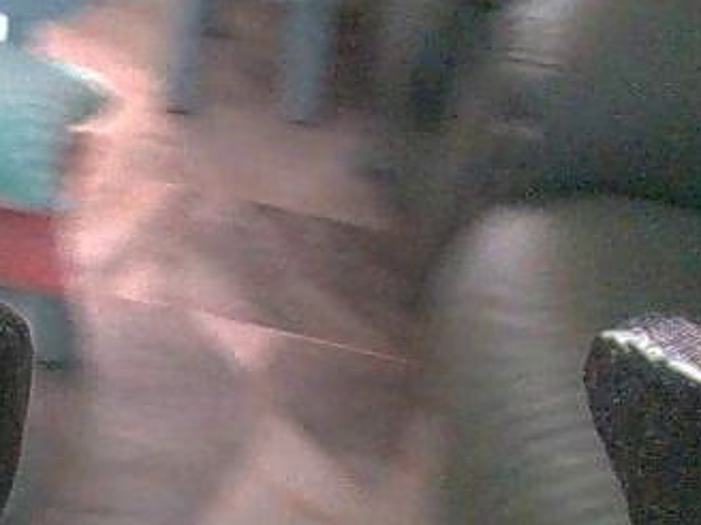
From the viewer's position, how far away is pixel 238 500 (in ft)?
3.394

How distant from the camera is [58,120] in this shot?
0.781m

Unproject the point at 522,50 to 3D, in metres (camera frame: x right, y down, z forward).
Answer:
(0.162, -0.202, 0.862)

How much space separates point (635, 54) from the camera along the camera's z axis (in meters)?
0.838

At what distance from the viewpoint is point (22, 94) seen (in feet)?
2.536

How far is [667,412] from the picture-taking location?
0.088 meters

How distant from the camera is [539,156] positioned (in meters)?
0.835

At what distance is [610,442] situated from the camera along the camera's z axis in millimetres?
102

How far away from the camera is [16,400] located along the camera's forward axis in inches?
3.64

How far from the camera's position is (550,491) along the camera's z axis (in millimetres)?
584
